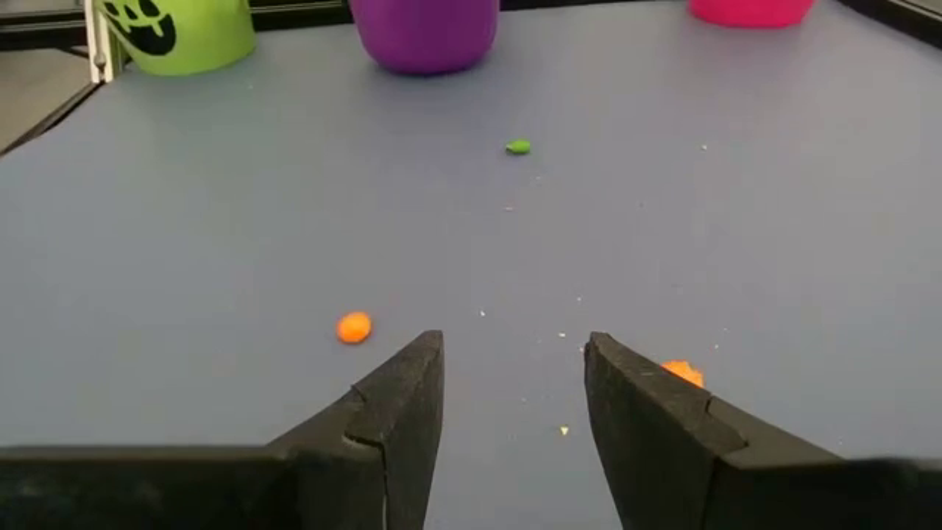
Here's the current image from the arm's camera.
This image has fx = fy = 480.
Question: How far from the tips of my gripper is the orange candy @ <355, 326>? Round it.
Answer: 0.11 metres.

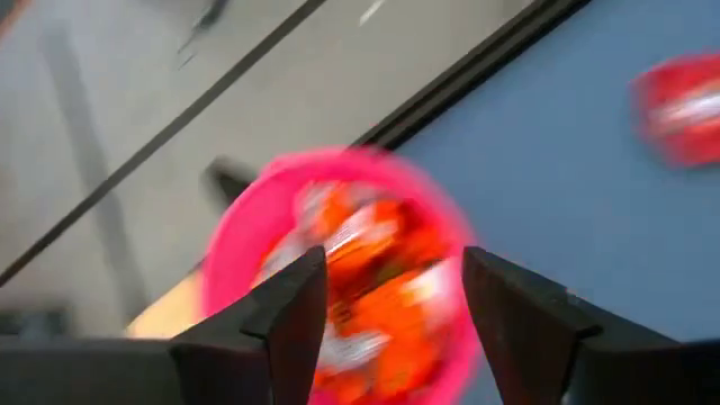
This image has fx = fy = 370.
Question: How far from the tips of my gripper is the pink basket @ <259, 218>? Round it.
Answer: 0.12 metres.

